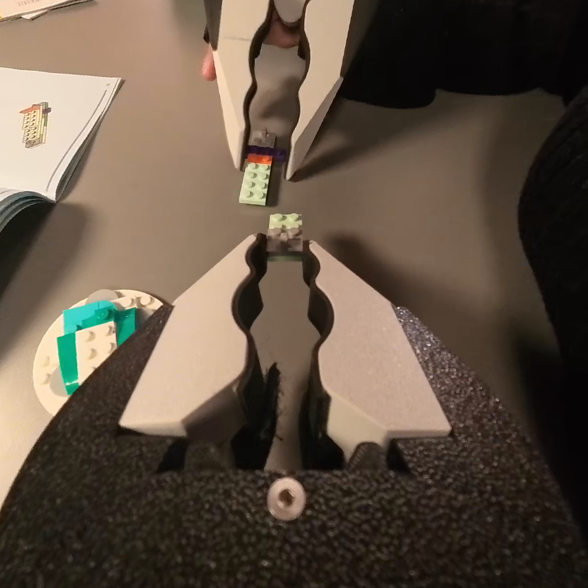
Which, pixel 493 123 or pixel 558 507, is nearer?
pixel 558 507

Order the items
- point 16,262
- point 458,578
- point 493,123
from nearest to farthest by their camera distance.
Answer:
point 458,578 < point 16,262 < point 493,123

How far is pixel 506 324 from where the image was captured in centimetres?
17.8

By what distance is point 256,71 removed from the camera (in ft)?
0.848

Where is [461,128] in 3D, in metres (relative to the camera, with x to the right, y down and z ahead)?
(0.128, -0.130, 0.246)

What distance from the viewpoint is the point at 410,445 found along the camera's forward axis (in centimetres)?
6.4

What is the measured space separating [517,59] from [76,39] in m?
0.366

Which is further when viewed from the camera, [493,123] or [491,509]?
[493,123]

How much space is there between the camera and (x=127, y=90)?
0.236m

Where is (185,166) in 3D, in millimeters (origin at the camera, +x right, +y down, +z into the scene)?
(-74, -87, 208)

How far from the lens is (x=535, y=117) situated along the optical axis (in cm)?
26.0

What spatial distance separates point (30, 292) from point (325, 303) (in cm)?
16.0

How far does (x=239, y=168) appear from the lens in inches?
7.91

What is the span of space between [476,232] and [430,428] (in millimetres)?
175

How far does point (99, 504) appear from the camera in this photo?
0.175 feet

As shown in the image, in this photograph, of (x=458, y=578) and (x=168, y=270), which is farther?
(x=168, y=270)

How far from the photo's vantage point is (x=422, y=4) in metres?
0.218

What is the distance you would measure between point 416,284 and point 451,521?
14.7 cm

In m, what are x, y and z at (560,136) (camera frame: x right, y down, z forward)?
(0.133, -0.080, 0.162)

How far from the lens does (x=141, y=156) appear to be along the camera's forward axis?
0.683ft

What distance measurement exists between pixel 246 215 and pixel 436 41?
8.08 inches

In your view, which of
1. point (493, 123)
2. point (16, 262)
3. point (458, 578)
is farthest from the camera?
point (493, 123)

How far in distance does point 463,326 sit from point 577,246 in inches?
2.36
